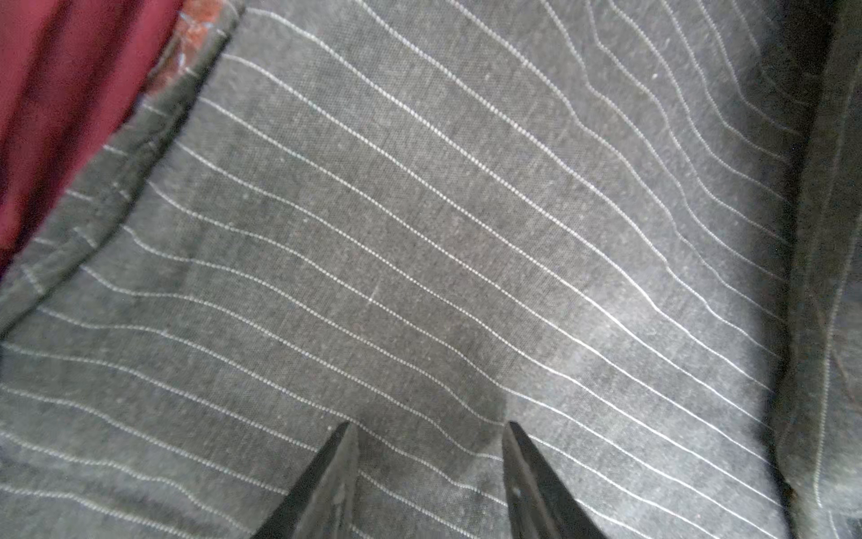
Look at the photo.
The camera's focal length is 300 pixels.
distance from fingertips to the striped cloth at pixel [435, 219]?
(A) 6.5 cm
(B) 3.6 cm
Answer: A
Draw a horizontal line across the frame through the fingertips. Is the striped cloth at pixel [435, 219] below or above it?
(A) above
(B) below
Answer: A
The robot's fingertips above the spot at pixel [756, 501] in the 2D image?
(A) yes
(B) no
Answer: A
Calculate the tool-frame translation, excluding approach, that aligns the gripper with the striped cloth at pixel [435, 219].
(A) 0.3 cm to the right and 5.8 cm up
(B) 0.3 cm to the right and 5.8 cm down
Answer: A
